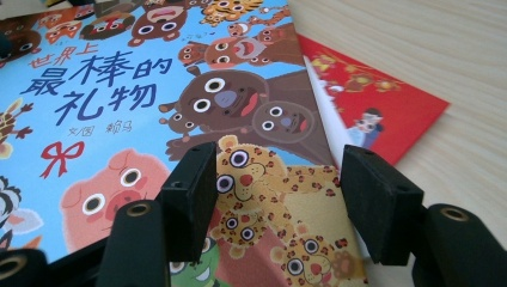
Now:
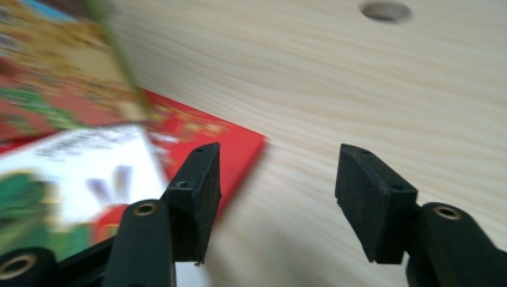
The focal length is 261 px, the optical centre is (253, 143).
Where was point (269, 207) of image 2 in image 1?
[443, 175]
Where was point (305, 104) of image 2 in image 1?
[490, 76]
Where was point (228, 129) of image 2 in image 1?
[399, 87]
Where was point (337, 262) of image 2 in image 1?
out of view
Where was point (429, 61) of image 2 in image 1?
out of view
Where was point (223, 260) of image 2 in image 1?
hidden
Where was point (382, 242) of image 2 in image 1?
on the gripper
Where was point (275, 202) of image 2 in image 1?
[451, 172]
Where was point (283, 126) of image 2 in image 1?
[460, 96]
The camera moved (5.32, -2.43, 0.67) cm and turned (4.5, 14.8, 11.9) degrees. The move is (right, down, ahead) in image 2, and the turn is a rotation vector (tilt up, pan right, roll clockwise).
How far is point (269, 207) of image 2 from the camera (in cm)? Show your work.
In image 1: (443, 175)
Lens distortion: small
With the camera's turn undone = (443, 175) rotated by (-4.5, -14.8, -11.9) degrees = (360, 162)
Disparity in x = 360 − 269 = 91 px
Pixels from centre = 360 − 253 = 107 px
Depth = (focal length × move right − pixels from centre × move ahead) ÷ disparity = (261 × 5.32 − 107 × 0.67) ÷ 91 = (1388.52 − 71.69) ÷ 91 = 1316.83 ÷ 91 = 14.5 cm
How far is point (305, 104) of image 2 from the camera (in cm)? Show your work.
In image 1: (490, 76)
Lens distortion: small
With the camera's turn undone = (490, 76) rotated by (-4.5, -14.8, -11.9) degrees = (373, 74)
Disparity in x = 373 − 305 = 68 px
Pixels from centre = 373 − 253 = 120 px
Depth = (focal length × move right − pixels from centre × move ahead) ÷ disparity = (261 × 5.32 − 120 × 0.67) ÷ 68 = (1388.52 − 80.4) ÷ 68 = 1308.12 ÷ 68 = 19.2 cm
